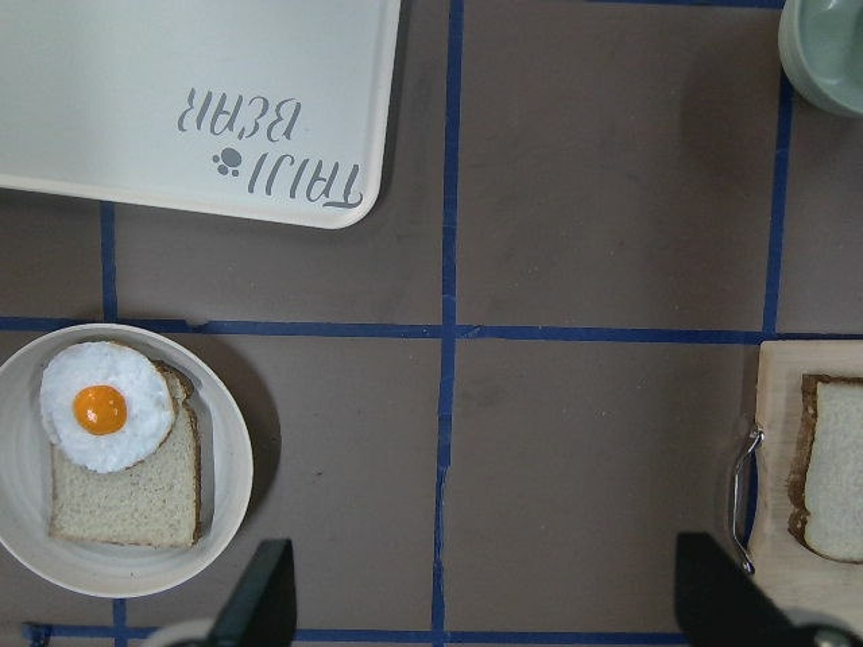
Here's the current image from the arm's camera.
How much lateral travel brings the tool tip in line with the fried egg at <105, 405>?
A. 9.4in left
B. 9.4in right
A
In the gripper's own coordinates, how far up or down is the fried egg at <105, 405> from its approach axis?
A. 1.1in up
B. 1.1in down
B
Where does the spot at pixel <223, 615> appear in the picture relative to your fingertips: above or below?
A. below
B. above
A
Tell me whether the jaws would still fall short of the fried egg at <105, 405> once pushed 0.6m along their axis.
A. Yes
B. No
B
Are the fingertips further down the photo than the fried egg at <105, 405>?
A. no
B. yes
B
